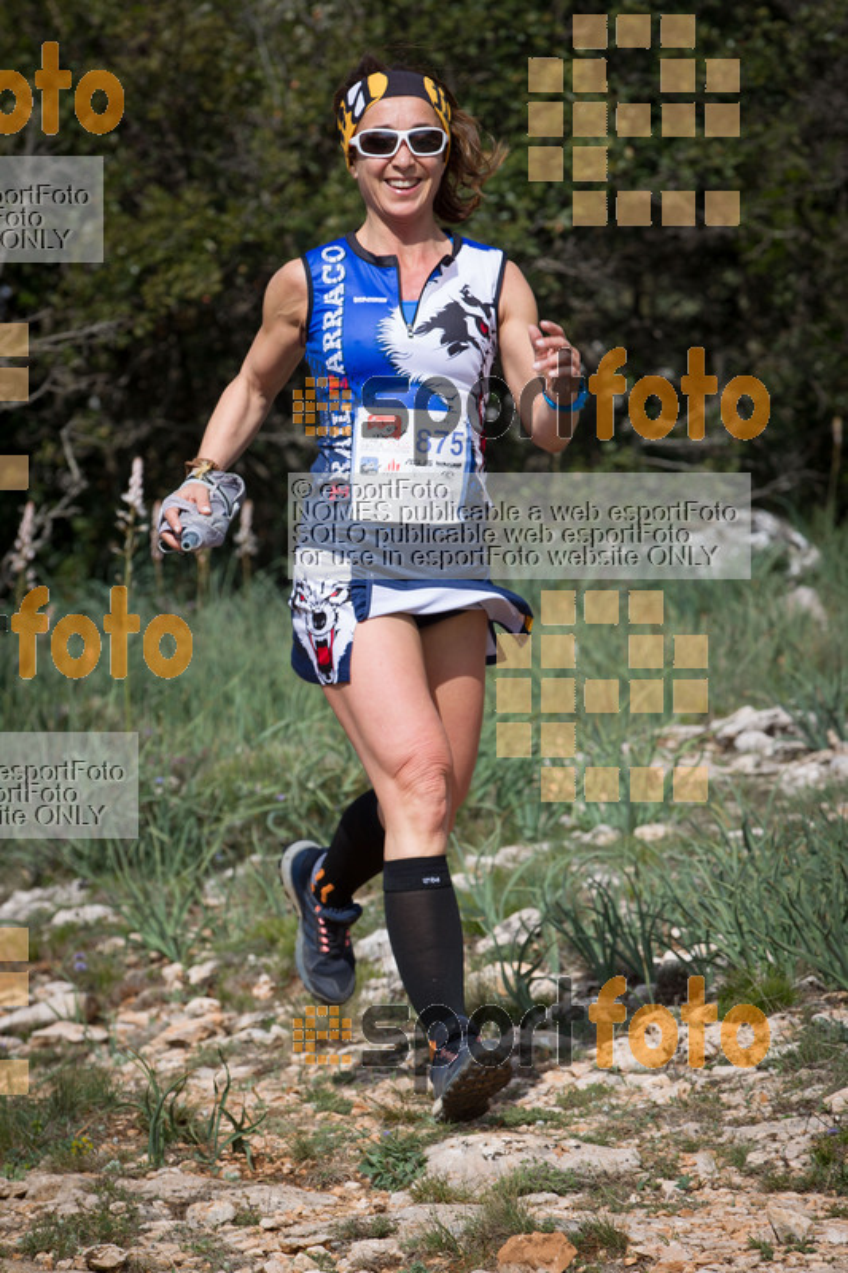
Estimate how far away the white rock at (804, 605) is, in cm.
1332.8
